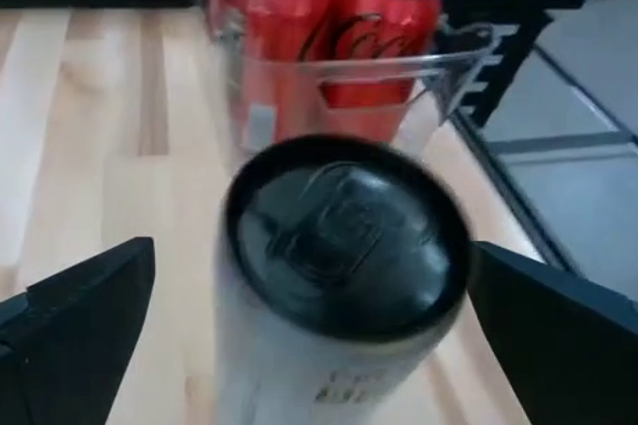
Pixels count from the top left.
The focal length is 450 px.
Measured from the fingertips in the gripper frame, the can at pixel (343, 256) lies 1 cm right, 1 cm up and 1 cm back.
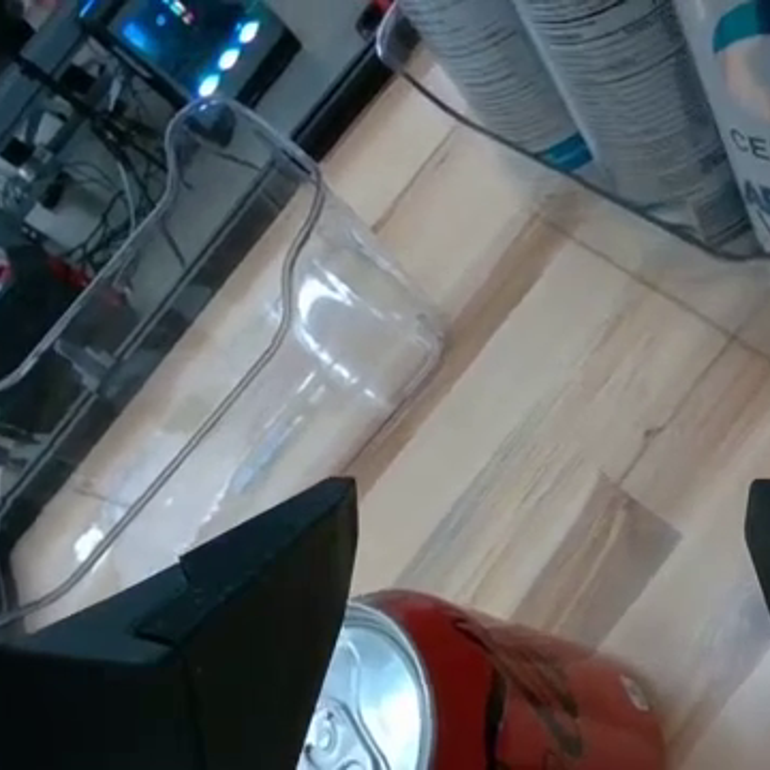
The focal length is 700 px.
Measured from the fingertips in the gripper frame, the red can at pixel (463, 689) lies 2 cm left, 5 cm down and 2 cm forward.
